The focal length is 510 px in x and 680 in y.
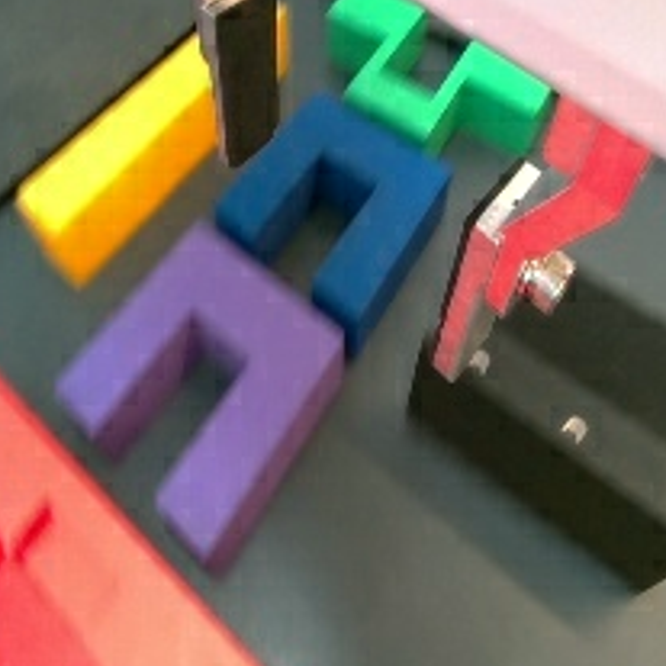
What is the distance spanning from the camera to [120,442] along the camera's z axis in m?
0.242

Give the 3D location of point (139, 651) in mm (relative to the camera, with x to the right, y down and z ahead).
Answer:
(-64, 79, 163)

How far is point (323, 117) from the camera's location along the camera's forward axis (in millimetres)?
317

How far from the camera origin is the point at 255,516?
23.4 cm

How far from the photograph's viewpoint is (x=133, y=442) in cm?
25.1

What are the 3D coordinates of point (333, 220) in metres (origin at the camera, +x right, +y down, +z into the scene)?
(0.000, -0.054, 0.321)

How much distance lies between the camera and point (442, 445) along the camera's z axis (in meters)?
0.256

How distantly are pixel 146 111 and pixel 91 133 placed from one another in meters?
0.034

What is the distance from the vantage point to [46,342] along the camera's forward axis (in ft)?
0.907

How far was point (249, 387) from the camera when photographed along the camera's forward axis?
9.18 inches

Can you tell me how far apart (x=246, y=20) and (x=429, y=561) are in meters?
0.183

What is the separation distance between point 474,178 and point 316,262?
11.8 centimetres

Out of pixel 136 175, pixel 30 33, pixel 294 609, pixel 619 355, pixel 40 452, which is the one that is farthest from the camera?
pixel 30 33

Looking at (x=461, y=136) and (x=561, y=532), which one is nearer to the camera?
(x=561, y=532)

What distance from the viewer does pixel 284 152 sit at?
0.303m

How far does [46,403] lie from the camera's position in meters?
0.260

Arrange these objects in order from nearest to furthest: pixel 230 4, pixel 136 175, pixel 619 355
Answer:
pixel 230 4 < pixel 619 355 < pixel 136 175

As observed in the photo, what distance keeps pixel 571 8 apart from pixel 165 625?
0.557ft

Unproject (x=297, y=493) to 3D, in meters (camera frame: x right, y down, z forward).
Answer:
(-0.017, 0.058, 0.243)

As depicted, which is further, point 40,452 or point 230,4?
point 40,452

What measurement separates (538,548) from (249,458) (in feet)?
0.446

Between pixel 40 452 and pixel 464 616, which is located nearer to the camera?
pixel 40 452

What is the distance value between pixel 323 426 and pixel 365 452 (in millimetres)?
23
